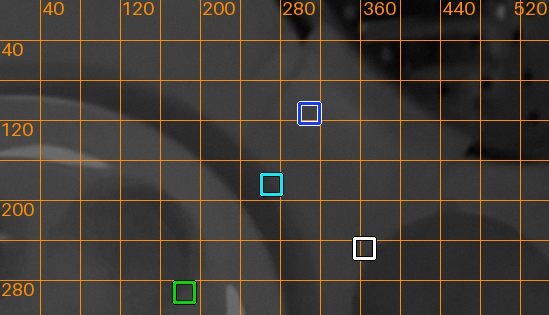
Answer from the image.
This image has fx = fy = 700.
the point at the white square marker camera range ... 19.8 in
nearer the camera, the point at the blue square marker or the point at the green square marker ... the point at the blue square marker
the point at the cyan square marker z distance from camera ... 19.6 in
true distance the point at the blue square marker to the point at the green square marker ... 8.6 in
